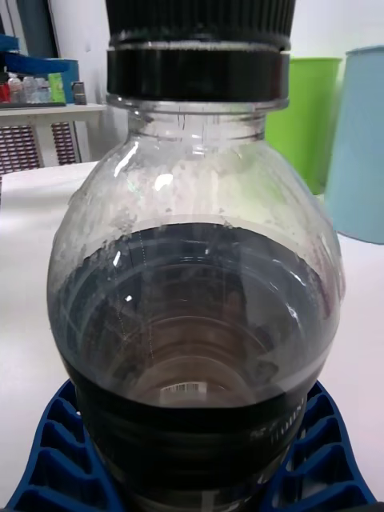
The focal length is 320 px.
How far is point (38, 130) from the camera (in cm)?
147.5
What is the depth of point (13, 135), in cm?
296.2
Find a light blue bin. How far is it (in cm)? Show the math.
Position in the image: (355, 187)
Endpoints: (354, 50), (354, 237)
Size in the image = 237 - 50 = 187 px
Actual size ≈ 22.5 cm
Depth = focal length * actual size / size in the image = 320 * 22.5 / 187 = 38.5 cm
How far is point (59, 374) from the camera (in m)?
0.233
